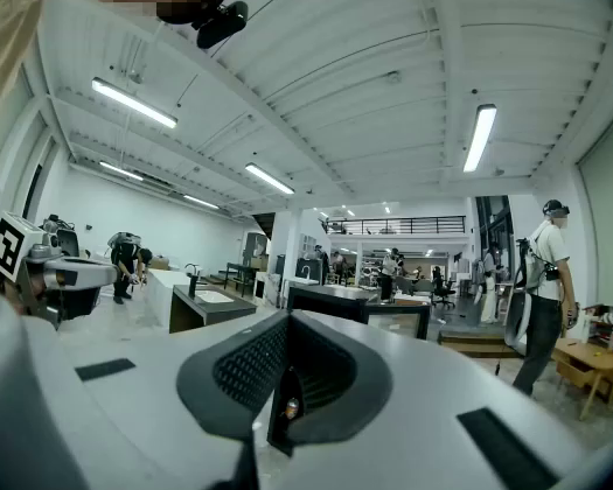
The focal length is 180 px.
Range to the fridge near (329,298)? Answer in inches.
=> 30.4 inches.
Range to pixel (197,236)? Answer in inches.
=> 202.1 inches.
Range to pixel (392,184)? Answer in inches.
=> 127.7 inches.
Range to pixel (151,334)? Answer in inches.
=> 62.5 inches.
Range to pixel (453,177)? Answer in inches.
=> 100.4 inches.
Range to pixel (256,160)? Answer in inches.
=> 111.6 inches.
